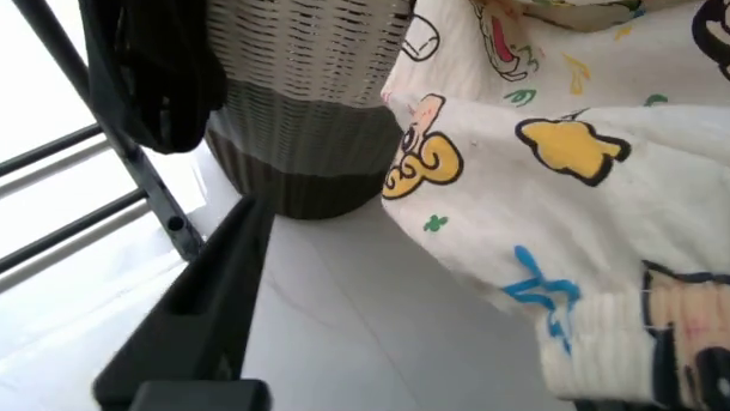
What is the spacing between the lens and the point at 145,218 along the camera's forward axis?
633 millimetres

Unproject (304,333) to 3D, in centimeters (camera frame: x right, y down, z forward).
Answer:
(-10.0, 21.0, 63.6)

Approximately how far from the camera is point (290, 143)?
471 millimetres

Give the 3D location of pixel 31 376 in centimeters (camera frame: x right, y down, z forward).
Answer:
(-45.7, 23.4, 52.0)

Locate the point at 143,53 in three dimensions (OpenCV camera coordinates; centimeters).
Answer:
(-15.9, -10.8, 27.2)

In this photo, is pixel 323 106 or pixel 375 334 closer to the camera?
pixel 323 106

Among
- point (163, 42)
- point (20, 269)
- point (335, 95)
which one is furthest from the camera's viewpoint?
point (20, 269)

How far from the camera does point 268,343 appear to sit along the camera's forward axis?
24.35 inches

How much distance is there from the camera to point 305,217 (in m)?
0.696

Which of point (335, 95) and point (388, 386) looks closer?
point (335, 95)

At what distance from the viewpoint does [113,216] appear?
24.51 inches

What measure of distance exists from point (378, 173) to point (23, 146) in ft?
1.924

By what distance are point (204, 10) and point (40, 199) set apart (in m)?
0.522

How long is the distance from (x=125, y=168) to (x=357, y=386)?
0.530m

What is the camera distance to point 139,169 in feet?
2.023

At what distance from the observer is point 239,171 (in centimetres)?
58.3

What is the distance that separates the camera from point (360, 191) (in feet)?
2.123

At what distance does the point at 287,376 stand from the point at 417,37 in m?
0.549

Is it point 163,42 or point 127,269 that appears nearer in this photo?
point 163,42

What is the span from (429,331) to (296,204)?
1.037 feet

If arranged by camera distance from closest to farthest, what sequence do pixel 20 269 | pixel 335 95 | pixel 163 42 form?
pixel 163 42 → pixel 335 95 → pixel 20 269

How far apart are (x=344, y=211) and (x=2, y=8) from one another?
0.739m

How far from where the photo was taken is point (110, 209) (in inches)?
24.32
